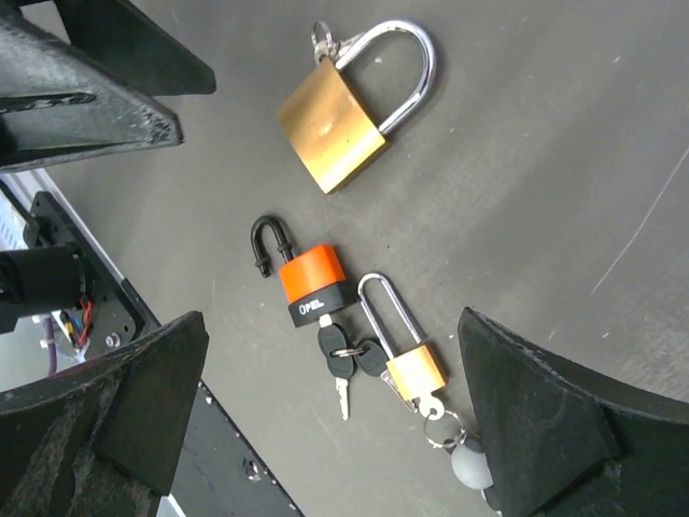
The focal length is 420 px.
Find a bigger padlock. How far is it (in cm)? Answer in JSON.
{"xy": [331, 131], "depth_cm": 25.2}
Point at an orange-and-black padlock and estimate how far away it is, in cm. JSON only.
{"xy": [319, 290], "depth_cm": 26.3}
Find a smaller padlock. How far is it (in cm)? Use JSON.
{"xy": [417, 376], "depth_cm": 24.9}
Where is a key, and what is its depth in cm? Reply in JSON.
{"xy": [334, 339], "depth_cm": 26.9}
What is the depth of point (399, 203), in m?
0.255
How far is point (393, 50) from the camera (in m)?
0.246
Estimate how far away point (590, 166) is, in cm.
20.5
